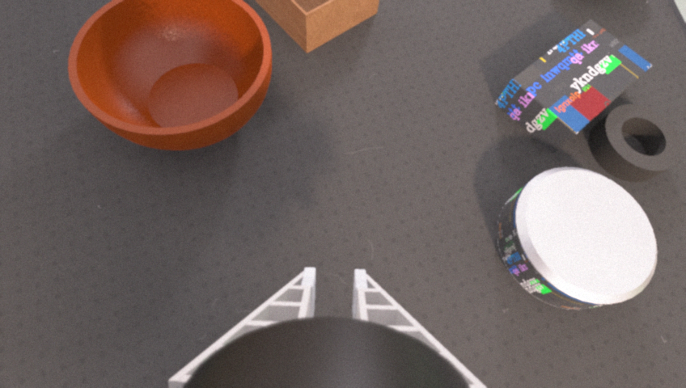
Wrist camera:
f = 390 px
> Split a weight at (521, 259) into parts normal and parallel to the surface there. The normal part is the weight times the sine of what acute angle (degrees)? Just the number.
0
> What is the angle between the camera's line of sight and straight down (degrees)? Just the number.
24
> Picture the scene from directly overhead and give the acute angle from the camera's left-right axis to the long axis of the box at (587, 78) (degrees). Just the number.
40
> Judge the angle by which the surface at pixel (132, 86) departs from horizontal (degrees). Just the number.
43
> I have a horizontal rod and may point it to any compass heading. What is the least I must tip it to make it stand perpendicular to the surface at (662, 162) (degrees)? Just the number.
90
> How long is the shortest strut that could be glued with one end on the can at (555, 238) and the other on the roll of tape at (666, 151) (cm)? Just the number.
3
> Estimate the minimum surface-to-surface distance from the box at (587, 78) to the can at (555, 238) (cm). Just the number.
3
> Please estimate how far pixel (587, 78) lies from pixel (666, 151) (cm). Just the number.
7
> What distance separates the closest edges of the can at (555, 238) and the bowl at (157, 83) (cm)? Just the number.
17
